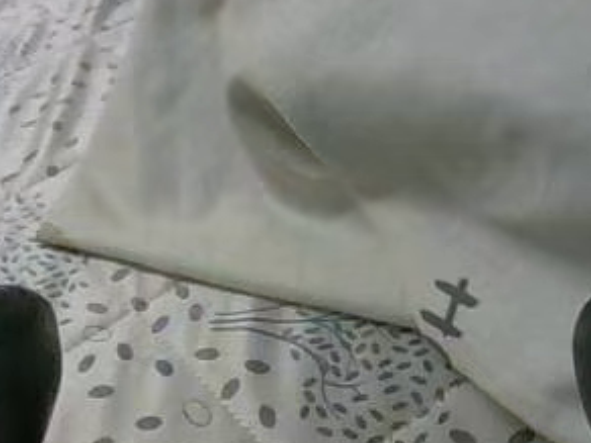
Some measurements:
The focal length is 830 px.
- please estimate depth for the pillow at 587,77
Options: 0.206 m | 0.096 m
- 0.206 m
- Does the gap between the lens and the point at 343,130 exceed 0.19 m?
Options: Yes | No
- Yes
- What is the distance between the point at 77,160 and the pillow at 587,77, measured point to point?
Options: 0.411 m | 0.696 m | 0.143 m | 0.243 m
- 0.243 m
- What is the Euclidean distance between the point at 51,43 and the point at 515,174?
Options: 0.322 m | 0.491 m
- 0.322 m
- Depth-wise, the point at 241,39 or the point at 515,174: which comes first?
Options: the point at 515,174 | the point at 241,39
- the point at 515,174
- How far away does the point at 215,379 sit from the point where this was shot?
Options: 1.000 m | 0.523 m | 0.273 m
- 0.273 m
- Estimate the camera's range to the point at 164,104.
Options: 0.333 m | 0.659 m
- 0.333 m
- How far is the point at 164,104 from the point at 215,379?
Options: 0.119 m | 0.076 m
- 0.119 m
